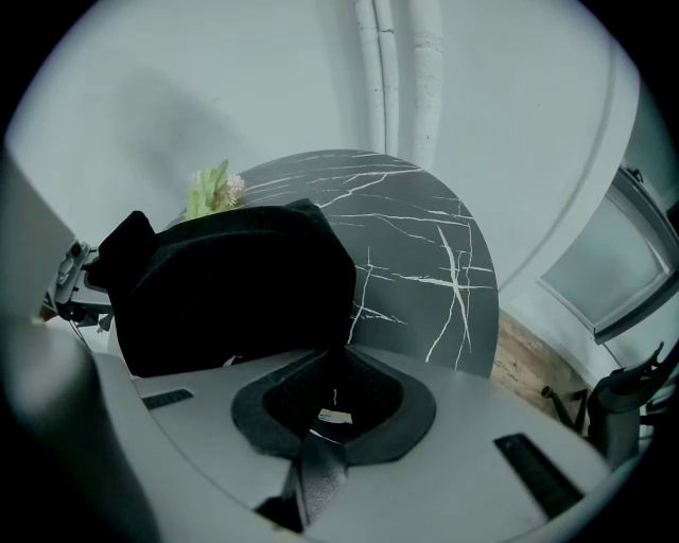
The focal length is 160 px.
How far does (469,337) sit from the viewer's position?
9.4 cm

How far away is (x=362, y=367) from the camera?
8.3cm

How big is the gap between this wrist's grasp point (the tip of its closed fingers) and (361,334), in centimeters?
2.5

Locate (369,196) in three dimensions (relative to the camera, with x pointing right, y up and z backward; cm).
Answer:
(4.6, 10.6, -22.4)

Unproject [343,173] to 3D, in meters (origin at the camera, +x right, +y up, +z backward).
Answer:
(0.009, 0.190, -0.295)

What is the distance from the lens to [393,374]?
6.5cm

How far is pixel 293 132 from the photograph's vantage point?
0.54 meters

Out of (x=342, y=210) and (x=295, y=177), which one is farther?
(x=295, y=177)

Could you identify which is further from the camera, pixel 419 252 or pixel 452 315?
pixel 419 252

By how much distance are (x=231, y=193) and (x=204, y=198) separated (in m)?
0.06

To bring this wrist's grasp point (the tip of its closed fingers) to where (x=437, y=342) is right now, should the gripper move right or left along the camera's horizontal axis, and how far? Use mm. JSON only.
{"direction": "right", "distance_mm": 78}

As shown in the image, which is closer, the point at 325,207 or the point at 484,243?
the point at 484,243

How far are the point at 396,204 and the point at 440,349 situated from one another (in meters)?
0.18

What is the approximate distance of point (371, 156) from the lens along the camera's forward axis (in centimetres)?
34.4

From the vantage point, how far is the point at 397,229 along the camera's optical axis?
0.568 feet

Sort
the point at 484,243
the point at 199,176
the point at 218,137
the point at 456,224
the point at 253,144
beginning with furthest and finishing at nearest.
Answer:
the point at 253,144, the point at 218,137, the point at 199,176, the point at 456,224, the point at 484,243

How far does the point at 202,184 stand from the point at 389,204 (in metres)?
0.38

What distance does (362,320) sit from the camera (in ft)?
0.39

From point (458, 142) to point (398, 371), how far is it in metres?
0.64

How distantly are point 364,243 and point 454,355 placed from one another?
5.08 inches

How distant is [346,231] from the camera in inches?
7.23

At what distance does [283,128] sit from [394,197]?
2.034ft

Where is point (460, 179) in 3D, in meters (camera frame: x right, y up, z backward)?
(0.443, 0.320, -0.455)

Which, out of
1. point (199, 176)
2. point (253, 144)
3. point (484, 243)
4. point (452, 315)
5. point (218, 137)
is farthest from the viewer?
point (253, 144)

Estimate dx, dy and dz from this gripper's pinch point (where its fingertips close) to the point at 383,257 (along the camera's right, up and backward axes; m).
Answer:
(0.051, 0.064, -0.046)

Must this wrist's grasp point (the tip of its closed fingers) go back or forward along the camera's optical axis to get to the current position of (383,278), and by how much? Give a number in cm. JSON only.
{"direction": "forward", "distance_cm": 3.2}

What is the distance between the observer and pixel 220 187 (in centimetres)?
25.7
